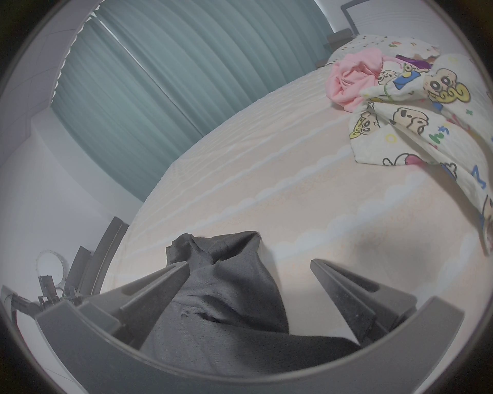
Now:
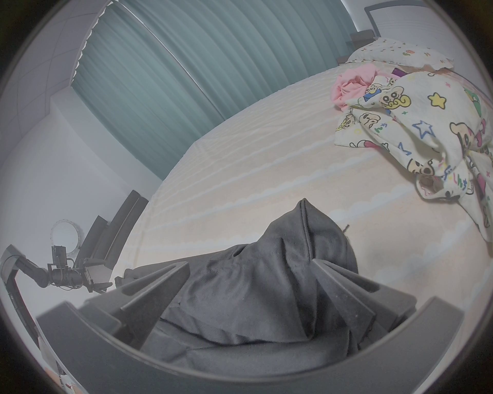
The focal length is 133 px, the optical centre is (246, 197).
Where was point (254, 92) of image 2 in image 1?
[232, 105]
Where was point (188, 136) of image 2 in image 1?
[167, 156]
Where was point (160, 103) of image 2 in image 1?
[136, 123]
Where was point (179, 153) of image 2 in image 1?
[159, 174]
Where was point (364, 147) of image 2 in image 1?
[404, 165]
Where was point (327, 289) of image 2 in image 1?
on the gripper
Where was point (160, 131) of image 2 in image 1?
[138, 152]
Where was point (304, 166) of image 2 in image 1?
[312, 207]
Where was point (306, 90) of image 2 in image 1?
[289, 94]
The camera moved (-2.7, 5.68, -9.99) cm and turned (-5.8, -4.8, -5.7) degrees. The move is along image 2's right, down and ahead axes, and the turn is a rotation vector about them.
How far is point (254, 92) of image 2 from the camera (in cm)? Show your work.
In image 1: (232, 105)
Lens distortion: too large to triangulate
Depth by eye: about 112.0 cm
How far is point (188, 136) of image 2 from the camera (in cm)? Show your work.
In image 1: (167, 156)
Lens distortion: too large to triangulate
Depth by eye: about 158.3 cm
